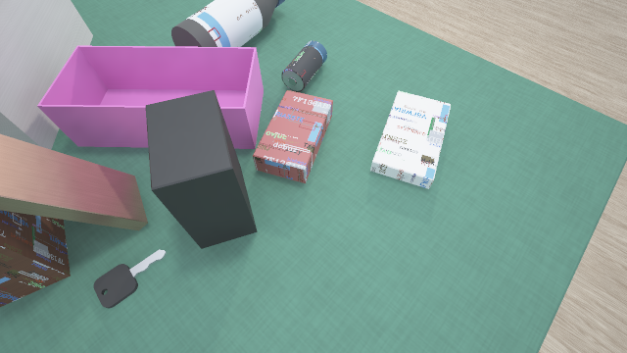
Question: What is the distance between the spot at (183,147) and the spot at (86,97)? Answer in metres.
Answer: 0.190 m

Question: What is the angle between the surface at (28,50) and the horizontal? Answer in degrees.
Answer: 90 deg

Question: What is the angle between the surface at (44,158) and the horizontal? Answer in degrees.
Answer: 61 deg

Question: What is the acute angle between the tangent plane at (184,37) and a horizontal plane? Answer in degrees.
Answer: 90 deg

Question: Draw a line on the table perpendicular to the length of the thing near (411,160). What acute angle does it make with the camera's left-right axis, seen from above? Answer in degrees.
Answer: 22 deg

